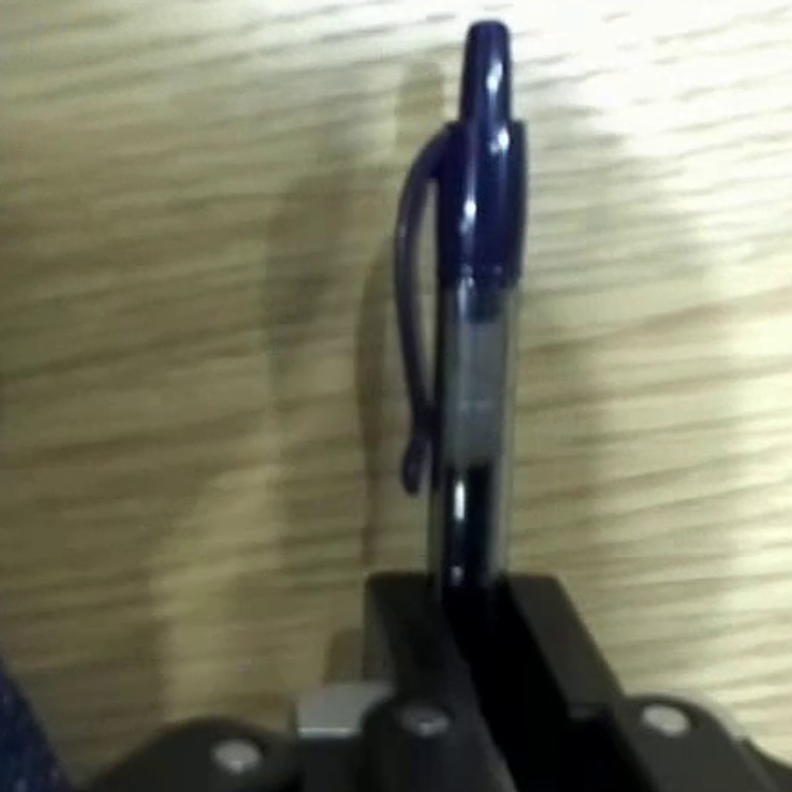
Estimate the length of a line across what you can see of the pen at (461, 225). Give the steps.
Physical span: about 6.3 cm
Edges: (437, 568), (476, 23)
Span in pixels = sqrt((476 - 437)^2 + (568 - 23)^2) = 546 px
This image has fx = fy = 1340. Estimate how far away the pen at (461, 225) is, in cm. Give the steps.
Distance = focal length * physical span / span in pixels = 1340 * 6.3 / 546 = 15.5 cm
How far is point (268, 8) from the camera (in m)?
0.164
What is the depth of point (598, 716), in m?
0.132
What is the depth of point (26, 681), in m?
0.184
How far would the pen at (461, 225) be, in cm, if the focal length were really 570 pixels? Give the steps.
Distance = focal length * physical span / span in pixels = 570 * 6.3 / 546 = 6.6 cm
